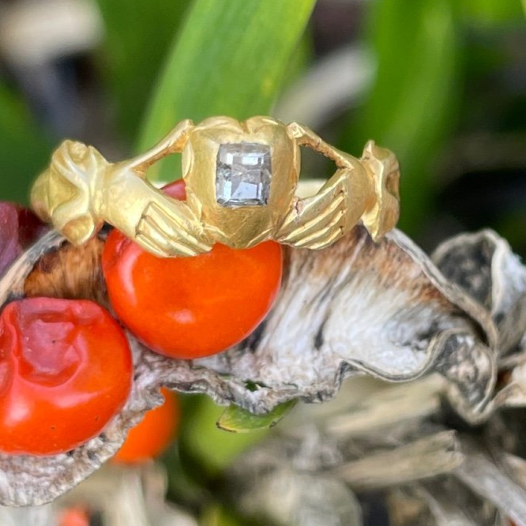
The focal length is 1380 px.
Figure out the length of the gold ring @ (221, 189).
~1.9 centimeters
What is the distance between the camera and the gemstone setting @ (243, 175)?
~6.9 centimeters
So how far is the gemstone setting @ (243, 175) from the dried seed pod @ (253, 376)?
~1.5 centimeters
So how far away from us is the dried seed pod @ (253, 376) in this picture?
~7.9 centimeters
